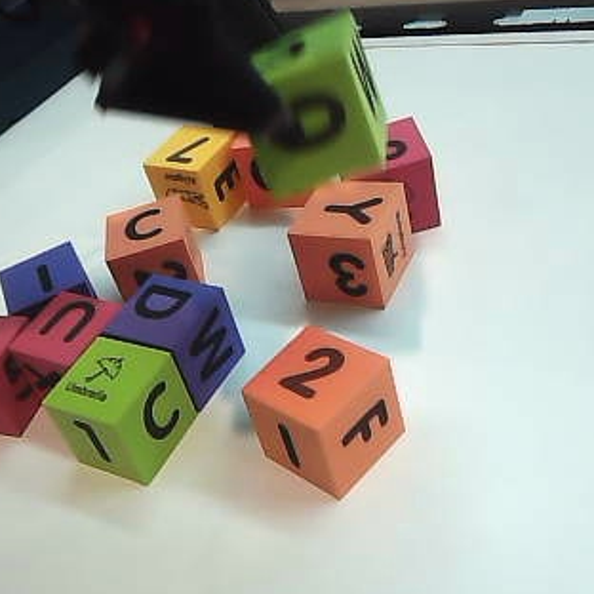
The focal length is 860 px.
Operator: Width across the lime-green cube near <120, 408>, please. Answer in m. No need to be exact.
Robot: 0.07m wide.
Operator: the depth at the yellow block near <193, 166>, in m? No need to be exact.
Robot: About 0.57m.
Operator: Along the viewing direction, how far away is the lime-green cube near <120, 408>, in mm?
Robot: Roughly 423mm from the viewpoint.
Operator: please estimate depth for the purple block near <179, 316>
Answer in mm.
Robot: Maybe 458mm.
